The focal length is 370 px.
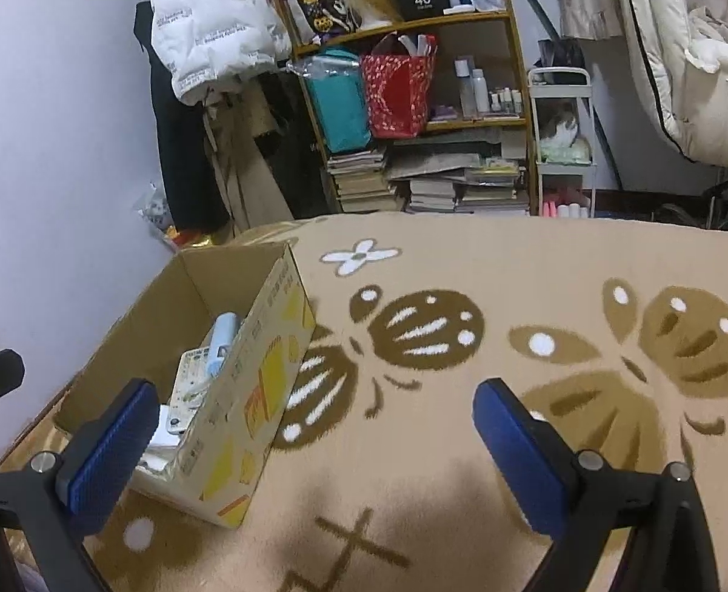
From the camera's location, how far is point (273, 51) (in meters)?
0.841

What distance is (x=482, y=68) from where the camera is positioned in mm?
1047

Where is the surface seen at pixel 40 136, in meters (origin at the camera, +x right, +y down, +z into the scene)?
(-0.993, -0.489, 0.758)

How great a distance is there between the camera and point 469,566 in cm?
19.5

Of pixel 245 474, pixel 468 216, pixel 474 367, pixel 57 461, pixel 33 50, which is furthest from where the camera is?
pixel 33 50

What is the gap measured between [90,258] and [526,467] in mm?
1337

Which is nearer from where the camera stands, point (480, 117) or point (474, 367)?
point (474, 367)

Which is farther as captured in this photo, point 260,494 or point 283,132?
point 283,132

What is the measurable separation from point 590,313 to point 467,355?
0.145 m

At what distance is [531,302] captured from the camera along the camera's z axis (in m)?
0.377

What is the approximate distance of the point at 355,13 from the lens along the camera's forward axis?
93.6 centimetres

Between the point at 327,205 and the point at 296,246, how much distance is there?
30.63 inches

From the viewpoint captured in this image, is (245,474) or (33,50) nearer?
(245,474)

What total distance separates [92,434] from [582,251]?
507 millimetres

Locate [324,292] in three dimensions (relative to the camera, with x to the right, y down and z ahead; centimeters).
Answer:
(-4.9, -0.5, 46.3)

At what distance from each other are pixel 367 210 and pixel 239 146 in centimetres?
48.8

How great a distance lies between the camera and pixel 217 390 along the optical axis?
22.8 centimetres

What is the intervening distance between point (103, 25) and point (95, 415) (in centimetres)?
140.1

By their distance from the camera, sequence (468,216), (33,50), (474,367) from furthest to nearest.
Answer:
(33,50) → (468,216) → (474,367)

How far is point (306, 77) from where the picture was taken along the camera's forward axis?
3.194 feet

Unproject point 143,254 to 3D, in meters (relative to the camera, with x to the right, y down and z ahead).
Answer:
(-0.808, -0.146, 1.206)

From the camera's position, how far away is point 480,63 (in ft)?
3.414

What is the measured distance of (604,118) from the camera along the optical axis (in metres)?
1.036
